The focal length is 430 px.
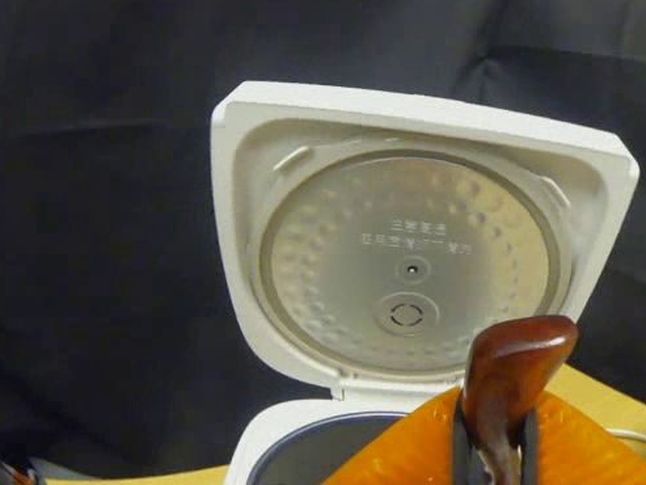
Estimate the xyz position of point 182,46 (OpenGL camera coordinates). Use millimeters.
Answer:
(-271, 346, -616)

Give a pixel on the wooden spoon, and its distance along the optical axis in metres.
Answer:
[507, 387], 0.092 metres

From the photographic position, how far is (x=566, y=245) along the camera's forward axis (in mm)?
221

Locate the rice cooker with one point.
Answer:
(435, 387)

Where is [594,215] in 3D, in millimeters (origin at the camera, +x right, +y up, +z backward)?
(154, 16, -204)

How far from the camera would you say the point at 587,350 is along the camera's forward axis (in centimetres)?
64.8

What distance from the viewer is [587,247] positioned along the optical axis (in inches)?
8.46

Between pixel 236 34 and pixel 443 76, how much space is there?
0.46 m

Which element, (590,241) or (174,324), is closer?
(590,241)

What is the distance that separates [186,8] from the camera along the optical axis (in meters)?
0.58

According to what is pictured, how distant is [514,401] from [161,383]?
946 mm

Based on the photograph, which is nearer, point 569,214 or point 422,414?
point 422,414

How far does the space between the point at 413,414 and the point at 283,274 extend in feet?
0.55

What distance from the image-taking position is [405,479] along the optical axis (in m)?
0.08

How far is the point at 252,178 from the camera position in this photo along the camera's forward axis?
0.23 meters

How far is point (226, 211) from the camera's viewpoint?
236 millimetres

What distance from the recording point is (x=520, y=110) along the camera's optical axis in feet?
2.36

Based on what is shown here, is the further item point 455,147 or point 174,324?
point 174,324

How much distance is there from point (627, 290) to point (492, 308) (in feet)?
1.66
